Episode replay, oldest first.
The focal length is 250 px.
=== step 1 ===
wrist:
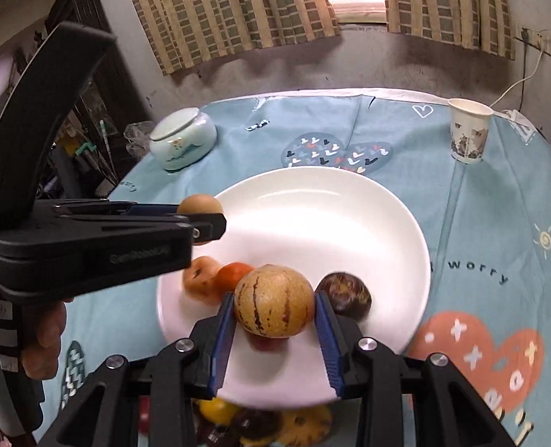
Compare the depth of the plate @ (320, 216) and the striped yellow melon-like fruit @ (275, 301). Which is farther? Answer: plate
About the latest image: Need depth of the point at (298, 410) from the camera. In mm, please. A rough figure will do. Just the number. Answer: 131
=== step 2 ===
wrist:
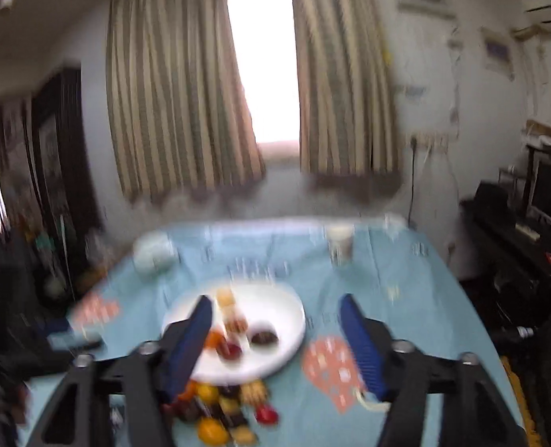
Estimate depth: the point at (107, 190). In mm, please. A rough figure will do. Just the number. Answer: 1386
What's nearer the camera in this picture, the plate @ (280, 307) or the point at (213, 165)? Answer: plate @ (280, 307)
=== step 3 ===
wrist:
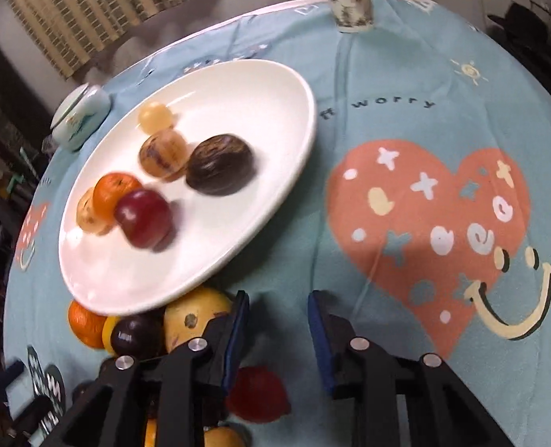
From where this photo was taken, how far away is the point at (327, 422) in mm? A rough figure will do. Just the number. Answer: 92
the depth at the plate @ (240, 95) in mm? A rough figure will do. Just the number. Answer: 206
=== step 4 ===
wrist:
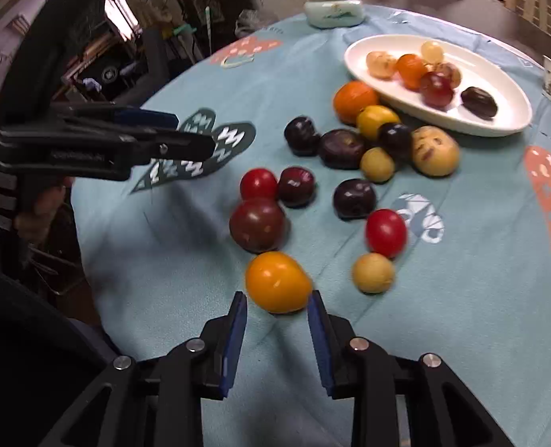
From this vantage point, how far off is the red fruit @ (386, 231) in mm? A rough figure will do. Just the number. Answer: 141
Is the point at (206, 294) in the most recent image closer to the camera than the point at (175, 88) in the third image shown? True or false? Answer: True.
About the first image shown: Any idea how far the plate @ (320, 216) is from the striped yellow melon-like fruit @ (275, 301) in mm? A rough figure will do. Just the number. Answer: 175
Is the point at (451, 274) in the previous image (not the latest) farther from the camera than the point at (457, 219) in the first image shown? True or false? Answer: False.
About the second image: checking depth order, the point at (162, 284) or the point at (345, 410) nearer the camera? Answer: point at (345, 410)
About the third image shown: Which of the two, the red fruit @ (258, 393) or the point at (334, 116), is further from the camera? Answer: point at (334, 116)
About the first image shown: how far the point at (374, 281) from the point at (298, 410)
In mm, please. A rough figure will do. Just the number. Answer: 126
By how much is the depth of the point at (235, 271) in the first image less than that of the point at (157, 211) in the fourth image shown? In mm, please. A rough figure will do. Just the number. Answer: 33
